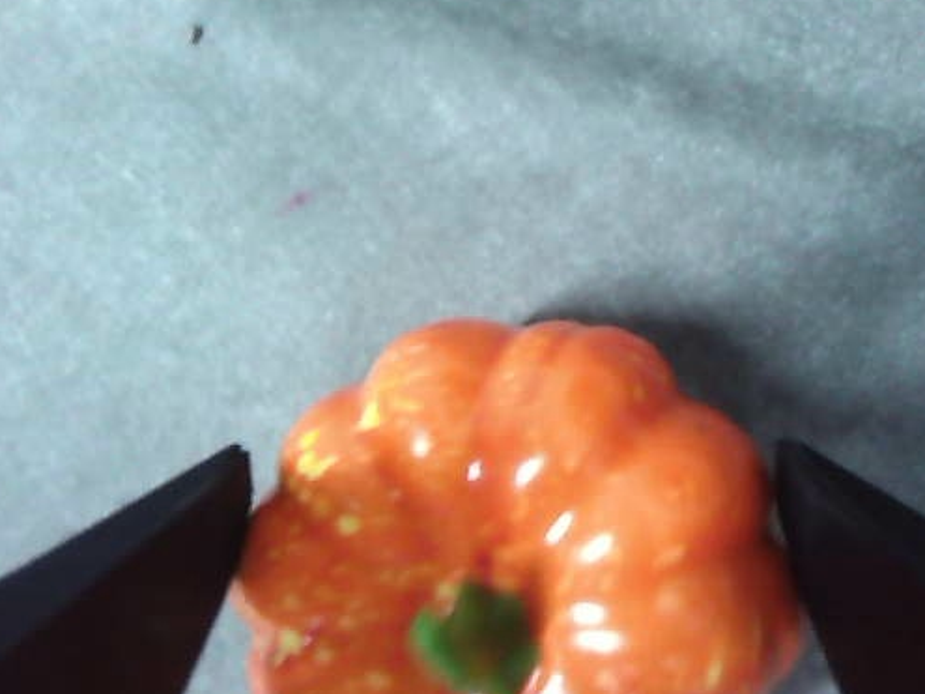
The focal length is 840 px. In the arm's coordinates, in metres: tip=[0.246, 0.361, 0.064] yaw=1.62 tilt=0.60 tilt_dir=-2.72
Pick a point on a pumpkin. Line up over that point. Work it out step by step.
Pumpkin: pixel (518, 534)
Going straight down, the gripper lands at: (520, 471)
Error right in the image ≈ 0.006 m
Error up in the image ≈ -0.006 m
Image right, in the arm's axes = (cos(yaw), sin(yaw)) = (cos(1.62), sin(1.62)) = (-0.049, 0.999)
Image up, in the arm's axes = (-sin(yaw), cos(yaw)) = (-0.999, -0.049)
Move = error right * image right + error up * image up = 0.006 * (-0.049, 0.999) + (-0.006) * (-0.999, -0.049) = (0.006, 0.006) m
Goal = tip + move = (0.246, 0.361) + (0.006, 0.006) = (0.252, 0.367) m
Length of the move = sqrt(0.006^2 + 0.006^2) = 0.008 m
Lined up to begin with (within 0.02 m)? 0.008 < 0.02, so yes
